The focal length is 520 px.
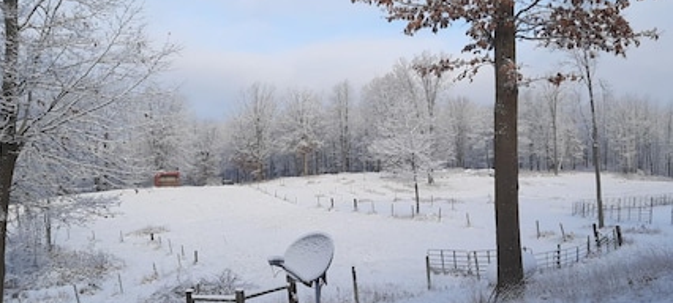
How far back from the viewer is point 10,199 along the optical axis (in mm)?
9561

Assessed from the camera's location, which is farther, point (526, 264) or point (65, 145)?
point (526, 264)

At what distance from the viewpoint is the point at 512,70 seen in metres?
8.65

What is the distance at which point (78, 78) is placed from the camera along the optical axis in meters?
8.79

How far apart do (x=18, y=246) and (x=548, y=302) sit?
67.7 ft

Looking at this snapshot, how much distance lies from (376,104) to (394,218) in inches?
1803

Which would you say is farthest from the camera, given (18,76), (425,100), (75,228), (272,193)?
(425,100)

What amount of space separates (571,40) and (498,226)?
3508 mm

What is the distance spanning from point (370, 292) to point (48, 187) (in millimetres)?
9310

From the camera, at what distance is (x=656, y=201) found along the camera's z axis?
4346 cm

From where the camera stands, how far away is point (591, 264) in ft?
46.2

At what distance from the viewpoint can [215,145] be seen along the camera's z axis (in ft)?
257

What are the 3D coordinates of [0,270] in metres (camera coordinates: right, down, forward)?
(-5.89, 2.10, 9.16)

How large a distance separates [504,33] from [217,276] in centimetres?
1587

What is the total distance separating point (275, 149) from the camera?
250 feet

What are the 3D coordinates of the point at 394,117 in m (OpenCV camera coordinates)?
(5.78, -3.33, 51.76)

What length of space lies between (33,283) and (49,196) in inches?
614

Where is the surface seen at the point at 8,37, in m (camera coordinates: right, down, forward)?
(-5.35, -1.86, 8.73)

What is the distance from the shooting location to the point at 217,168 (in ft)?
259

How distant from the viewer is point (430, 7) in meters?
8.95

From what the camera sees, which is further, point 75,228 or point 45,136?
point 75,228

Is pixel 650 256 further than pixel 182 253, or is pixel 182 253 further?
pixel 182 253

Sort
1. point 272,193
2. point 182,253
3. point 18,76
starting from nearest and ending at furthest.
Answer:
point 18,76 → point 182,253 → point 272,193
